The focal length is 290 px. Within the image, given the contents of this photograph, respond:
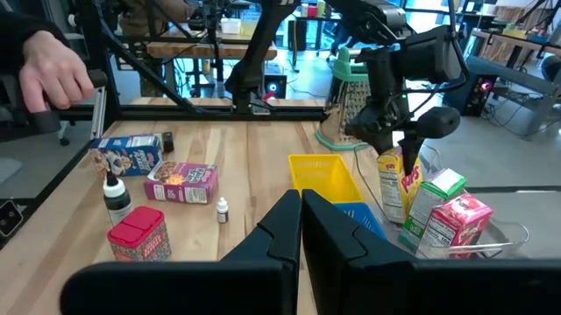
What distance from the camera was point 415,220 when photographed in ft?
1.441

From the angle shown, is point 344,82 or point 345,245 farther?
point 344,82

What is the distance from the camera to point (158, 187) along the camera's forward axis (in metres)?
0.516

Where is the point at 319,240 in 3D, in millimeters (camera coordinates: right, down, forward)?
(11, 22, 76)

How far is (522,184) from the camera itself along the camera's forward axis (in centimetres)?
212.3

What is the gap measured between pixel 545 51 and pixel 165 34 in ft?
9.566

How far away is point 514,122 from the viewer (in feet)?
9.701

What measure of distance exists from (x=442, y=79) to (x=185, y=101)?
2.164 ft

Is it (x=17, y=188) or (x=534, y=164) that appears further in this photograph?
(x=534, y=164)

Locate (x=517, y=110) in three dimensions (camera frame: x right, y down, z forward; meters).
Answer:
(2.610, -0.518, 3.061)

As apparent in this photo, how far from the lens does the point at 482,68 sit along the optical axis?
2922mm

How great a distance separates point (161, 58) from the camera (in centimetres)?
167.3

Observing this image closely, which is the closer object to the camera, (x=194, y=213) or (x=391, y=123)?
(x=391, y=123)

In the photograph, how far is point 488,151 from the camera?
2.527 meters

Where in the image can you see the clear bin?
(500,236)

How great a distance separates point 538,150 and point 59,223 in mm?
3499

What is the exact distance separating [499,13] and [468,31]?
12.89 inches

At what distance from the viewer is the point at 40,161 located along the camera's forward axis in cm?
209.1
